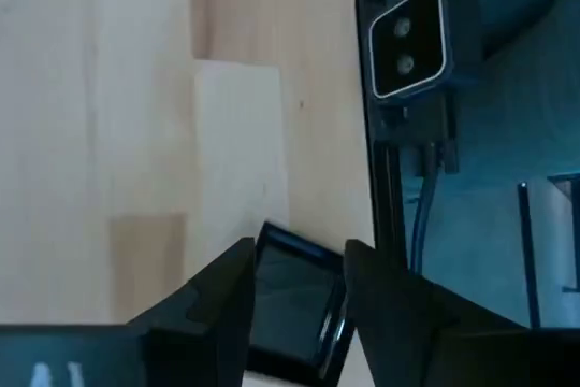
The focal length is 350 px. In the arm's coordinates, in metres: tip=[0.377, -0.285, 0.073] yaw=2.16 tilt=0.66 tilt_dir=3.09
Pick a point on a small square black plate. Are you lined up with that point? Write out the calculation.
Small square black plate: pixel (291, 321)
Spot straight below the gripper: (246, 256)
Gap right in the picture ≈ 0.024 m
Gap up in the picture ≈ -0.031 m
Picture right, in the arm's axes = (cos(yaw), sin(yaw)) = (cos(2.16), sin(2.16)) = (-0.556, 0.831)
Picture up, in the arm's axes = (-sin(yaw), cos(yaw)) = (-0.831, -0.556)
Move = gap right × picture right + gap up × picture up = 0.024 × (-0.556, 0.831) + (-0.031) × (-0.831, -0.556) = (0.012, 0.037) m
New position = tip + move = (0.377, -0.285) + (0.012, 0.037) = (0.389, -0.248) m
Length of the move = √(0.012² + 0.037²) = 0.039 m
Lined up (within 0.02 m)? 0.039 ≥ 0.02, so no
